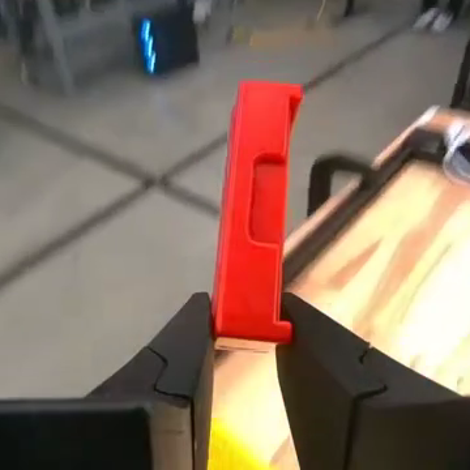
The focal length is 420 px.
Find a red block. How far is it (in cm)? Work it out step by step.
Position in the image: (251, 235)
Edges: (250, 347), (263, 82)
Apparent size = √((263 - 250)² + (347 - 82)²) = 265 px
Physical size ≈ 6.0 cm
Distance = focal length × physical size / apparent size = 420 × 6.0 / 265 = 9.5 cm
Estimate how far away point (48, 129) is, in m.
3.190
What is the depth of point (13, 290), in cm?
193.3
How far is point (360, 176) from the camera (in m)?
0.588
